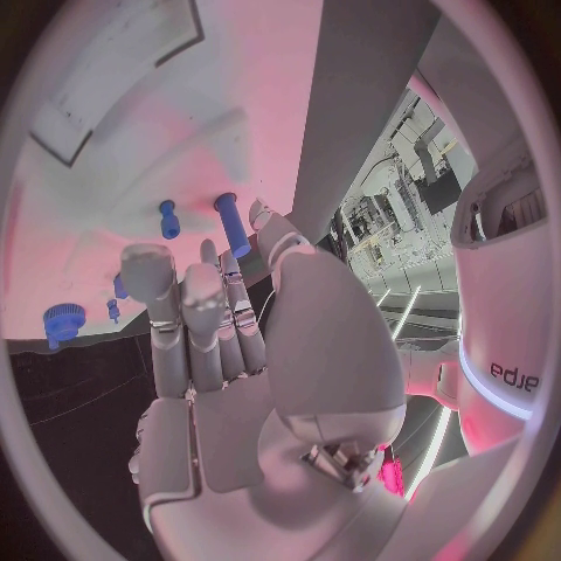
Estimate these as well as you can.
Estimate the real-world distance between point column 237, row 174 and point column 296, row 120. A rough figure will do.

Around 6 centimetres.

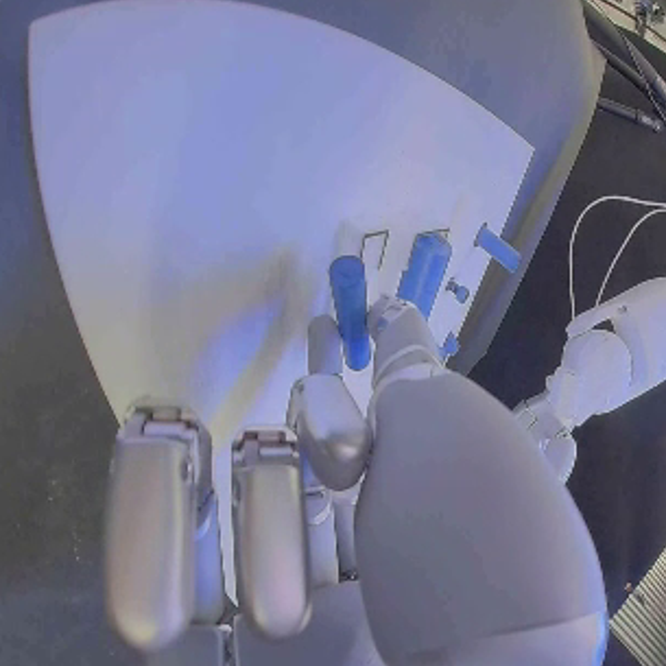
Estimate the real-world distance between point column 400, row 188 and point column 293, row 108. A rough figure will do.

Around 8 centimetres.

